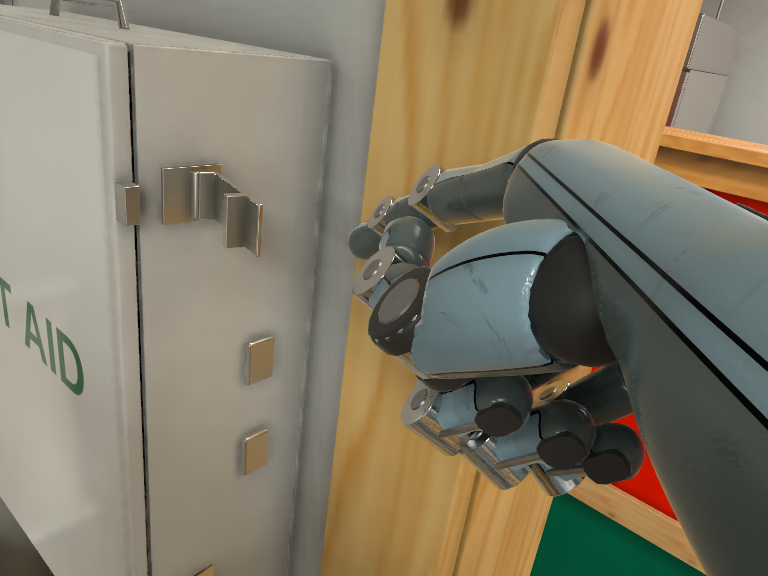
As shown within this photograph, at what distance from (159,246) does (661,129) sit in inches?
11.72

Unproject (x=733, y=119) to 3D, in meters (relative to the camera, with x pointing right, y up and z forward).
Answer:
(2.205, 1.063, 3.772)

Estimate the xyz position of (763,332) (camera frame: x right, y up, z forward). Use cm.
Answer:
(4.1, -0.5, 6.4)

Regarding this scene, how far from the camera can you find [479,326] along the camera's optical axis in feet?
0.381

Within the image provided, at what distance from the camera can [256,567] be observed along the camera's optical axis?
1.474 feet

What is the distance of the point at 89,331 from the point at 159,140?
11.4 centimetres

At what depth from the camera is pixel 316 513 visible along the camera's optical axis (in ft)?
1.458

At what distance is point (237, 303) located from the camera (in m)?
0.344

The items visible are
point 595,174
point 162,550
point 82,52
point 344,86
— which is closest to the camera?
point 595,174

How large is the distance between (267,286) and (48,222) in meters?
0.122

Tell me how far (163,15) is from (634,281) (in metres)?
0.447

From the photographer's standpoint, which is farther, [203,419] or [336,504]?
[336,504]

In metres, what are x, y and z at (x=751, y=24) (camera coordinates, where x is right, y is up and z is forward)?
(2.216, 1.589, 3.605)

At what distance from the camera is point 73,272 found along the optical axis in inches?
12.37

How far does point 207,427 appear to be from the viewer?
0.360 meters

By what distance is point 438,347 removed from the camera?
12.9 centimetres

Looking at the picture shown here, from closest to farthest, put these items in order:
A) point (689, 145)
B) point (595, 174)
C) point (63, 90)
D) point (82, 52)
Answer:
point (595, 174), point (82, 52), point (63, 90), point (689, 145)

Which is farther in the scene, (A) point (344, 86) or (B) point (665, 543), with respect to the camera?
(B) point (665, 543)

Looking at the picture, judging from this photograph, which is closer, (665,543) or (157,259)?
(157,259)

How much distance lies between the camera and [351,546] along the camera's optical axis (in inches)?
15.39

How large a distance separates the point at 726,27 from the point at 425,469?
3635mm

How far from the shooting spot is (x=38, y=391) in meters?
0.398

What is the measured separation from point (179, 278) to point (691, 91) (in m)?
3.391
